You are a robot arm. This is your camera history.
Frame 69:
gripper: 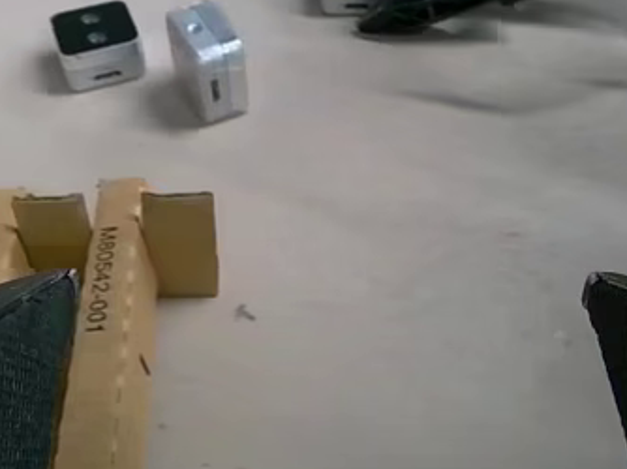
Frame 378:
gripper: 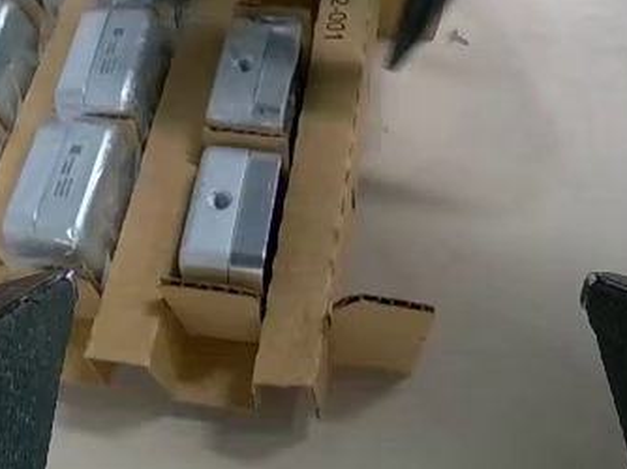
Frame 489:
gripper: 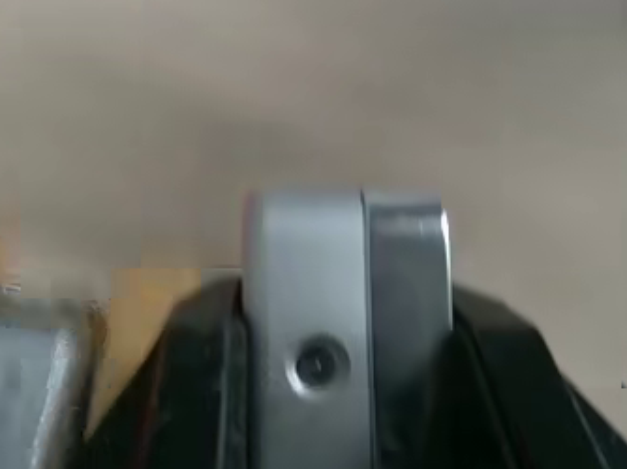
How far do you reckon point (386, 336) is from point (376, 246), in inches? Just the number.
0.4
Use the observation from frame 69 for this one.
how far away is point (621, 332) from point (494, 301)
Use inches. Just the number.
7.2
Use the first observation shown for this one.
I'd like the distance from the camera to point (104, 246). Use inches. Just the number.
9.4
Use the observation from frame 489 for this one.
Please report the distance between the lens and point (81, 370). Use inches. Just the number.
5.2
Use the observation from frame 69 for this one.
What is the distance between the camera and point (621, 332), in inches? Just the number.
3.8
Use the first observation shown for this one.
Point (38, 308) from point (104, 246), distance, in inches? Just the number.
6.2
